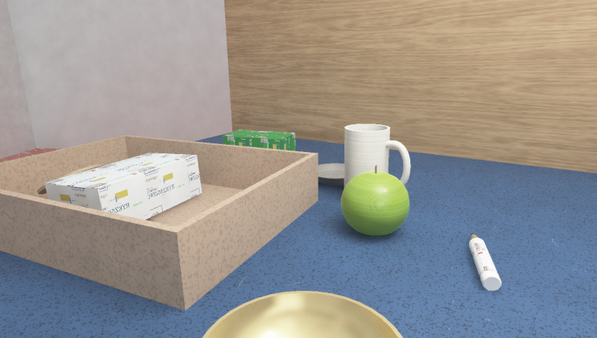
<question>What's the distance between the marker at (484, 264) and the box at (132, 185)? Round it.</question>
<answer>Approximately 16 inches.</answer>
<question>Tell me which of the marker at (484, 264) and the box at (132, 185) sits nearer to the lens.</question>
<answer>It's the marker.</answer>
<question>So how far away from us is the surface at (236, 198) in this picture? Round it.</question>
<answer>Close to 16 inches.</answer>
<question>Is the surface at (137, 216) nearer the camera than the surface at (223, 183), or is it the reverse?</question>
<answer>Going with the surface at (137, 216).</answer>
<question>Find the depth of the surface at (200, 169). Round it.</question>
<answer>It's about 27 inches away.</answer>
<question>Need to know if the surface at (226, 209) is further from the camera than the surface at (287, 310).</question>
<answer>yes</answer>
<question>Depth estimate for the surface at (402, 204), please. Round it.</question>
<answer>Estimated at 18 inches.</answer>
